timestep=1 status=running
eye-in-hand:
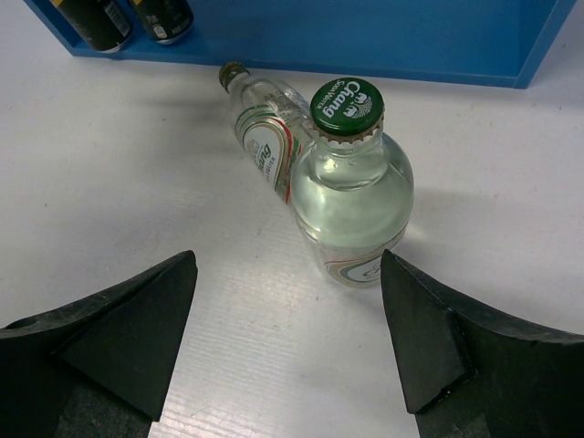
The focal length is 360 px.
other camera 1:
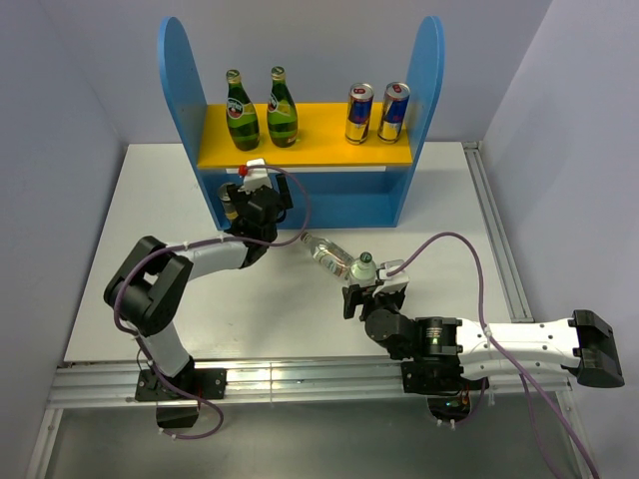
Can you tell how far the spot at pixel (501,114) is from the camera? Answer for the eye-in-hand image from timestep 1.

approximately 0.313 m

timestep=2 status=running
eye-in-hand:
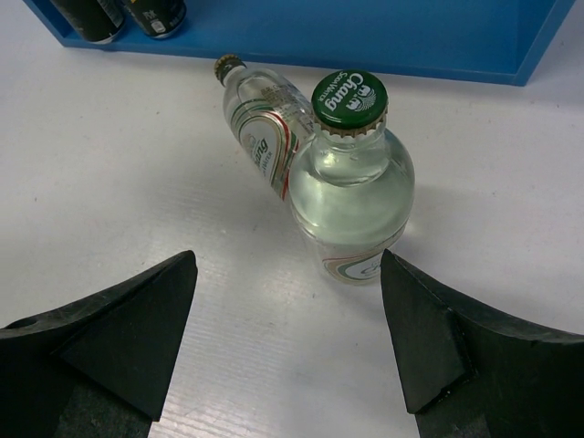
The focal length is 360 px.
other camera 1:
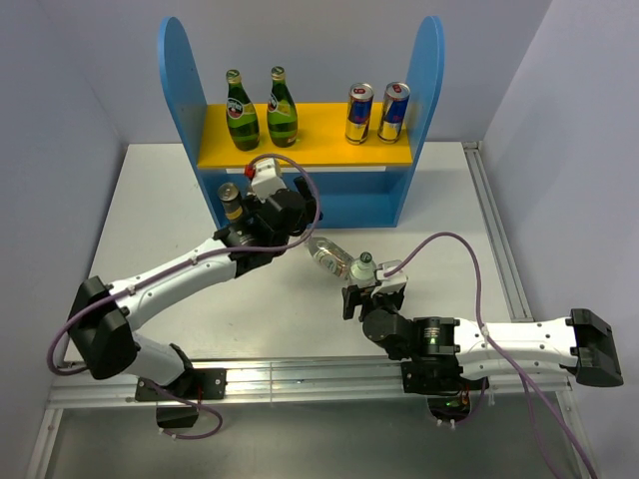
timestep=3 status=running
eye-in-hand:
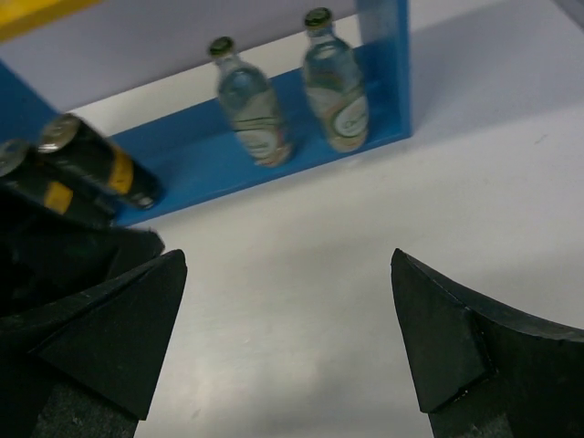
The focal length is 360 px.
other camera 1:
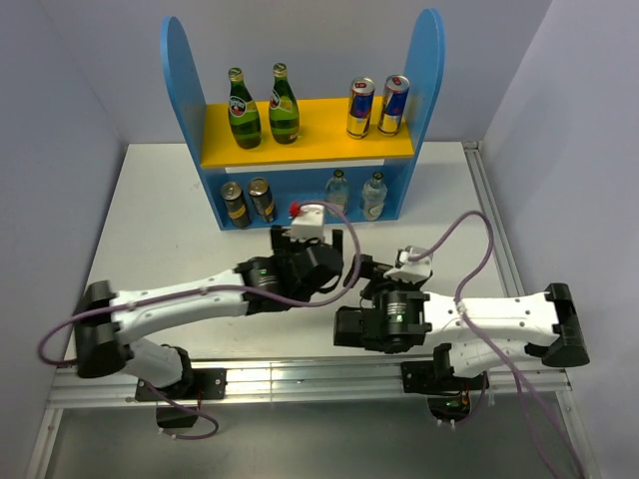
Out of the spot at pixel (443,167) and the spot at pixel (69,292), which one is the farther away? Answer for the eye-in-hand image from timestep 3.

the spot at pixel (443,167)

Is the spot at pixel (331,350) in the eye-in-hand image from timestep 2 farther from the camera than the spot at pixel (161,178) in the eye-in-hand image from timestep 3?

no

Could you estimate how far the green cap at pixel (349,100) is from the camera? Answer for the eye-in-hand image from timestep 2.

approximately 0.127 m

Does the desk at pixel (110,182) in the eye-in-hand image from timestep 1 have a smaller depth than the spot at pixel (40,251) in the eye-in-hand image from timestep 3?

no

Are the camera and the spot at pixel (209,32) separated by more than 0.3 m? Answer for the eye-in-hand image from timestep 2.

yes

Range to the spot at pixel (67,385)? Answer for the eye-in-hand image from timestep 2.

approximately 0.068 m

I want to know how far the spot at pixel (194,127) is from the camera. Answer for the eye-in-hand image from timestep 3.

approximately 0.573 m

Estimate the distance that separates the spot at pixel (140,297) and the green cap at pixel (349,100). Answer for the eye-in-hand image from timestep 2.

approximately 0.093 m

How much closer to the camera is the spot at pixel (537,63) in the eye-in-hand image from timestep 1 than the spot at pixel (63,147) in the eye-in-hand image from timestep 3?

0.085 m

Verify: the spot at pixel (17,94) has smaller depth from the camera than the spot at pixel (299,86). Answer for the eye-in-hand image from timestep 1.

no

